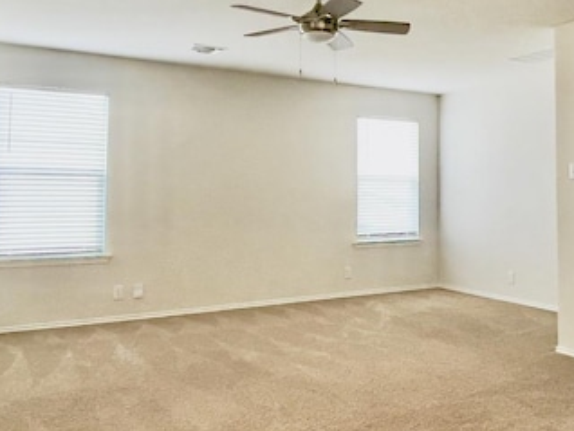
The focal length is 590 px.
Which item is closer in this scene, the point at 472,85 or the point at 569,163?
the point at 569,163

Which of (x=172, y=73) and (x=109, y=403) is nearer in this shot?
(x=109, y=403)

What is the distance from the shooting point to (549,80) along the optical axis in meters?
5.59

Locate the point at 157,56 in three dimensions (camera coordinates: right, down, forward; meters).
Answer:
(-1.17, -1.50, 5.71)

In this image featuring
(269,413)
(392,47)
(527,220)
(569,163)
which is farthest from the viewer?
(527,220)

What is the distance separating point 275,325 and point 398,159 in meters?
2.73

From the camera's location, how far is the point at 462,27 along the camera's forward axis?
4295 mm

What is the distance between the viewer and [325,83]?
21.8ft

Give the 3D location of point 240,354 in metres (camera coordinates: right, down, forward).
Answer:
(-0.30, 1.00, 4.57)

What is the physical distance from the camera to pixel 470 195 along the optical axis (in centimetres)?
678

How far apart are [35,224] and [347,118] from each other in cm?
329

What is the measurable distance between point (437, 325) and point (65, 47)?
4076mm

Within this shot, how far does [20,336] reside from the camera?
17.7ft

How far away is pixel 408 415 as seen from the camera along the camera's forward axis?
316cm

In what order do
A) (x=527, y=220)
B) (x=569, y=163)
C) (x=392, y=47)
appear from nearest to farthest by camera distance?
(x=569, y=163)
(x=392, y=47)
(x=527, y=220)

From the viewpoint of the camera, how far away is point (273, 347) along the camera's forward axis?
4736 mm

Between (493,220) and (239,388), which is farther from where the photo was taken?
(493,220)

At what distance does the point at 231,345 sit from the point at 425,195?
344 centimetres

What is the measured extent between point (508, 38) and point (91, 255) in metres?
4.13

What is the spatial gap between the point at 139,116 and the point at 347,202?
241cm

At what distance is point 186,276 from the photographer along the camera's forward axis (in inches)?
243

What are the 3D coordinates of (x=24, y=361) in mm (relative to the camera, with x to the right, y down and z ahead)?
(-1765, 986, 4611)

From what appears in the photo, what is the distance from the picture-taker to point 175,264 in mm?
6106
